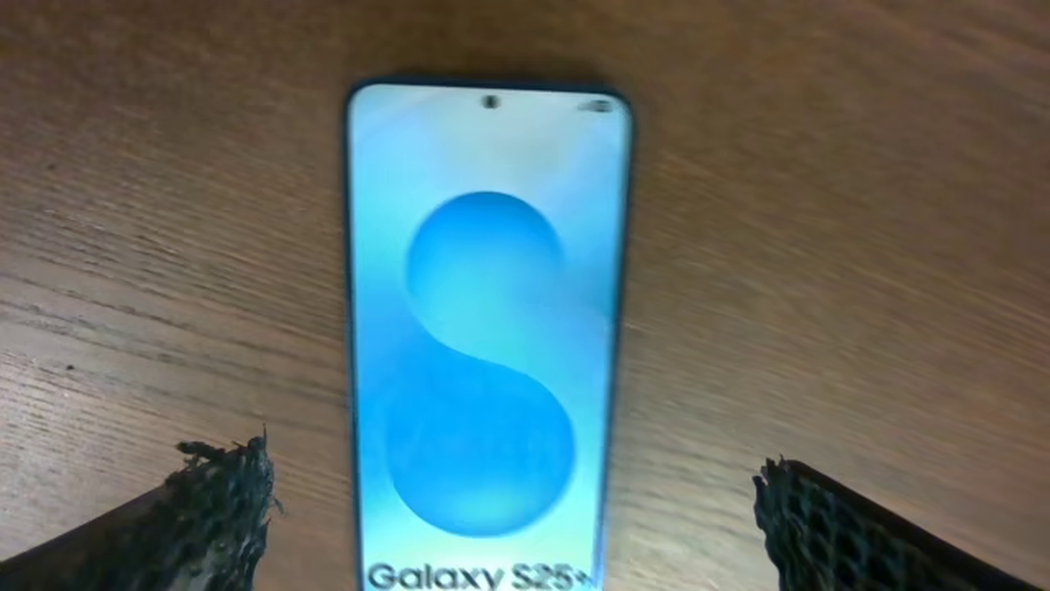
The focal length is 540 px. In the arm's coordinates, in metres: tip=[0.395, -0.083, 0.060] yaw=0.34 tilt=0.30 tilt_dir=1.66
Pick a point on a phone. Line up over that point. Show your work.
Phone: at (489, 163)
Spot straight below the gripper: (506, 377)
Gap right in the picture ≈ -0.005 m
Gap up in the picture ≈ 0.060 m
Picture right, in the arm's axes = (cos(yaw), sin(yaw)) = (cos(0.34), sin(0.34)) = (0.943, 0.333)
Picture up, in the arm's axes = (-sin(yaw), cos(yaw)) = (-0.333, 0.943)
Move = gap right * picture right + gap up * picture up = -0.005 * (0.943, 0.333) + 0.060 * (-0.333, 0.943) = (-0.025, 0.055) m
Goal = tip + move = (0.395, -0.083) + (-0.025, 0.055) = (0.370, -0.028) m
Length of the move = sqrt((-0.025)^2 + 0.055^2) = 0.060 m
Lined up before the move (within 0.02 m)? 0.060 >= 0.02, so no
